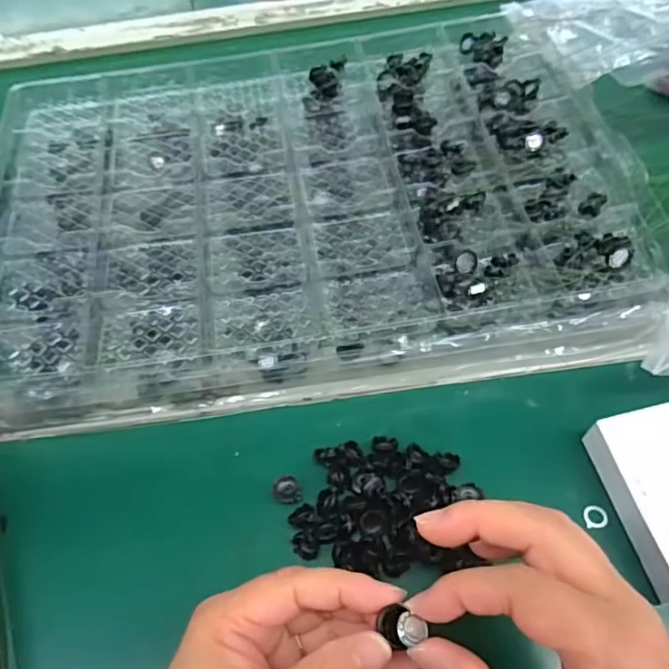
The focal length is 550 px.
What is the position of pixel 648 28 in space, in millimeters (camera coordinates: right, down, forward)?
(277, -266, 531)

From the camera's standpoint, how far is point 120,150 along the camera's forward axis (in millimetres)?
464

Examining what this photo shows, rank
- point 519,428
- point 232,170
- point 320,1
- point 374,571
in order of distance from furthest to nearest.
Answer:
1. point 320,1
2. point 232,170
3. point 519,428
4. point 374,571

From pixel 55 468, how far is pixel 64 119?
0.978ft

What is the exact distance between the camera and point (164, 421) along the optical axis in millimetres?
357

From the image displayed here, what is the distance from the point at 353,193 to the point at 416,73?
13.2cm

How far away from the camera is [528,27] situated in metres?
0.507

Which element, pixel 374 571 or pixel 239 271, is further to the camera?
pixel 239 271

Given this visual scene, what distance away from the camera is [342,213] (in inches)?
16.09

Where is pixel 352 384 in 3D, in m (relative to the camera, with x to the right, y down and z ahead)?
(0.011, 0.035, 0.358)

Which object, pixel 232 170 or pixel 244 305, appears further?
pixel 232 170

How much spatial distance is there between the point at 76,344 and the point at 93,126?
223mm

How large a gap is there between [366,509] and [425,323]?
11.9 cm

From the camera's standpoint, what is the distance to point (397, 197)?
0.409m

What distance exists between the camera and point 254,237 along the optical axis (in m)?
0.400

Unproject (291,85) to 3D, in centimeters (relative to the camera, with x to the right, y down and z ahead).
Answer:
(-3.7, -20.6, 49.6)

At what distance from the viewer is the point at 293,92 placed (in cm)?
49.1

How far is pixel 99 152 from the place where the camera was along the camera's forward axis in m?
0.460

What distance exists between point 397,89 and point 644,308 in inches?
10.37

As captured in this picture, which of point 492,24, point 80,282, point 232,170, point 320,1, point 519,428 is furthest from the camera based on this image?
point 320,1

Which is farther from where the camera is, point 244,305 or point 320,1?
point 320,1

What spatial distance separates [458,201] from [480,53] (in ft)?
0.569

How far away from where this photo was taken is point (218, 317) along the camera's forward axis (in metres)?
0.353
